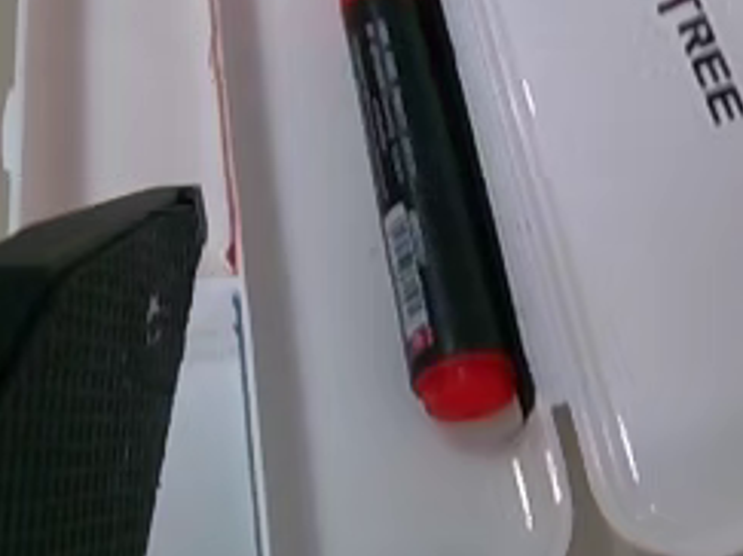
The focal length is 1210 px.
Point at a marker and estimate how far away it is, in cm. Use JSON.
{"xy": [450, 325], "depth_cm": 21.0}
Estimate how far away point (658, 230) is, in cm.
21.3
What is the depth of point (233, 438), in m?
0.205
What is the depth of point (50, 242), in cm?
8.2
